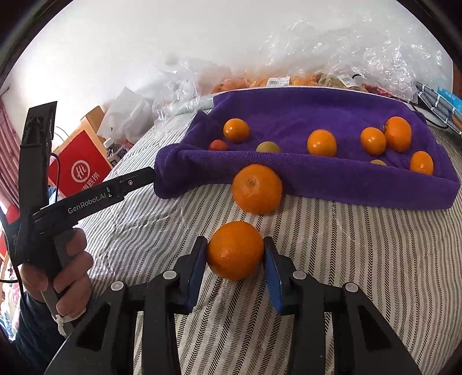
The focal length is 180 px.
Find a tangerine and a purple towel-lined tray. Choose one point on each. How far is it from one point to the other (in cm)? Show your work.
Tangerine: pixel (234, 249), depth ≈ 10.3 cm
Purple towel-lined tray: pixel (283, 116), depth ≈ 25.0 cm
Offset across the image ≈ 17.3 cm
Depth offset = 25.0 - 10.3 = 14.7 cm
Distance = √(offset across the image² + depth offset²) = √(17.3² + 14.7²) = 22.7 cm
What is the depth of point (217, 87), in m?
0.354
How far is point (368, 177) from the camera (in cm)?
11.2
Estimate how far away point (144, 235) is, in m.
0.172
